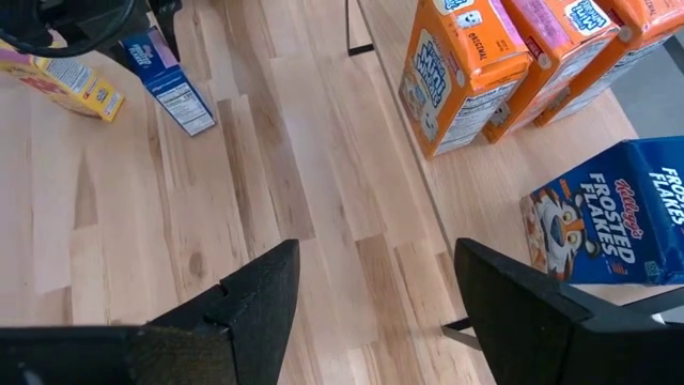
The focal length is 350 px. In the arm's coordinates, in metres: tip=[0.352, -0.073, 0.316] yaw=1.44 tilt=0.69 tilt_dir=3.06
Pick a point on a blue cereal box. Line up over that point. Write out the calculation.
Blue cereal box: pixel (604, 214)
Where the gripper would land: (368, 297)
Offset right in the image ≈ 0.134 m
Offset up in the image ≈ 0.035 m
Image right, in the arm's axes = (cos(yaw), sin(yaw)) = (cos(1.44), sin(1.44)) = (0.130, 0.991)
Image up, in the arm's axes = (-sin(yaw), cos(yaw)) = (-0.991, 0.130)
Move = offset right × image right + offset up × image up = 0.134 × (0.130, 0.991) + 0.035 × (-0.991, 0.130) = (-0.017, 0.137) m
Goal = tip + move = (0.352, -0.073) + (-0.017, 0.137) = (0.335, 0.064) m
Distance to move = √((-0.017)² + 0.137²) = 0.138 m
Lined up before the move (within 0.02 m)? 0.138 ≥ 0.02, so no
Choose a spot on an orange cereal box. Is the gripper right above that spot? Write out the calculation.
Orange cereal box: pixel (649, 19)
Where the gripper would land: (368, 297)
Offset right in the image ≈ 0.162 m
Offset up in the image ≈ 0.142 m
Image right, in the arm's axes = (cos(yaw), sin(yaw)) = (cos(1.44), sin(1.44)) = (0.130, 0.991)
Image up, in the arm's axes = (-sin(yaw), cos(yaw)) = (-0.991, 0.130)
Move = offset right × image right + offset up × image up = 0.162 × (0.130, 0.991) + 0.142 × (-0.991, 0.130) = (-0.120, 0.179) m
Goal = tip + move = (0.352, -0.073) + (-0.120, 0.179) = (0.232, 0.106) m
Distance to move = √((-0.120)² + 0.179²) = 0.216 m
Lined up (within 0.02 m)? 0.216 ≥ 0.02, so no
